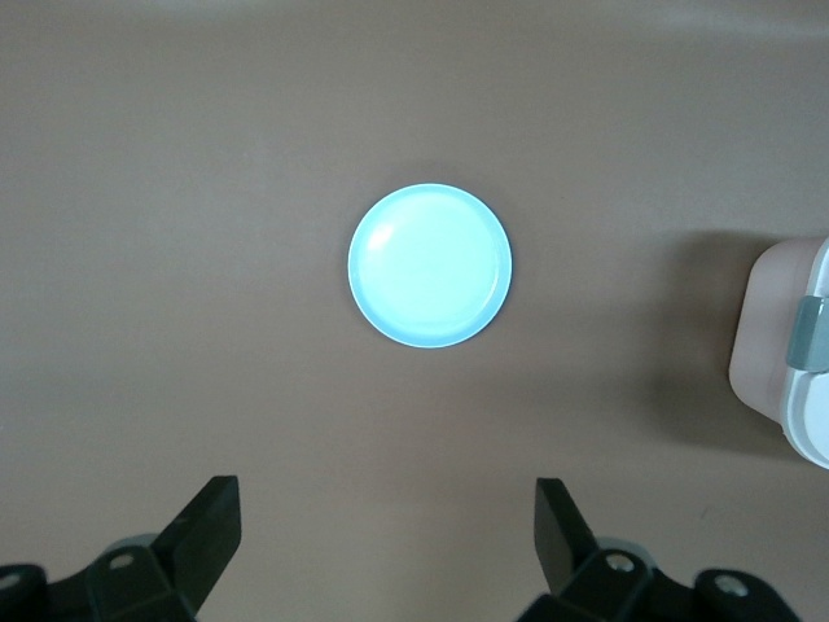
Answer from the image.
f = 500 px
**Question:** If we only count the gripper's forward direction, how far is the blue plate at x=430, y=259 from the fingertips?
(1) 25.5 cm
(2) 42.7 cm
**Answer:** 2

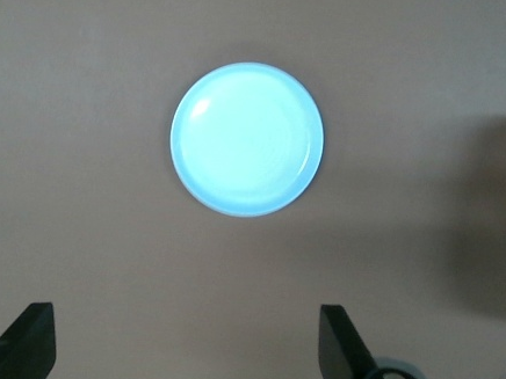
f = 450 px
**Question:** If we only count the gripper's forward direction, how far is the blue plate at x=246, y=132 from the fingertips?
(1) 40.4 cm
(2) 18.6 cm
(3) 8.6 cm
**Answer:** 1

